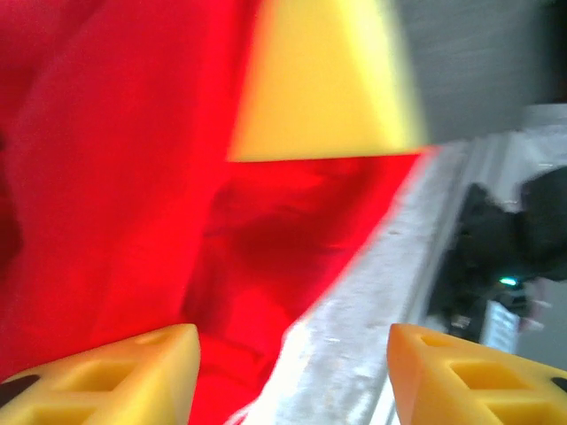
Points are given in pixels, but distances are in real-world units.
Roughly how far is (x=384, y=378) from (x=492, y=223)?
0.189 metres

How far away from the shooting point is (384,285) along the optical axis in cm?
31.8

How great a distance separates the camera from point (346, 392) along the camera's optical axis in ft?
0.866

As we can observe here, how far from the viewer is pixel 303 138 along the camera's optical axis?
6.0cm

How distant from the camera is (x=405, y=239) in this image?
0.352 m

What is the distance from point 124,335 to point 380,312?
262mm

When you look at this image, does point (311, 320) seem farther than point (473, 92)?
Yes

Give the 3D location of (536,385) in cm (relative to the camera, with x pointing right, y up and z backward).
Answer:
(4.4, -3.1, -6.1)

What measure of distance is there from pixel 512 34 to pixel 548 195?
0.948 feet

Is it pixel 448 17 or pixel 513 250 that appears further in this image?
pixel 513 250

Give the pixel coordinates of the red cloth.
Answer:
(114, 177)

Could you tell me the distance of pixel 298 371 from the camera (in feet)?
0.828

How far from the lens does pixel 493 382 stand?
0.071 meters

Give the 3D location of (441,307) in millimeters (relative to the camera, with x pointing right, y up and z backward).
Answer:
(149, -92, -336)

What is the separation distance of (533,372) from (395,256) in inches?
10.97

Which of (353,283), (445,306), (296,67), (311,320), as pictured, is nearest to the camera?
(296,67)

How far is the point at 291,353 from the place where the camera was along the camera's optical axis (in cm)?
25.5

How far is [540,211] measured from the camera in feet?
0.950
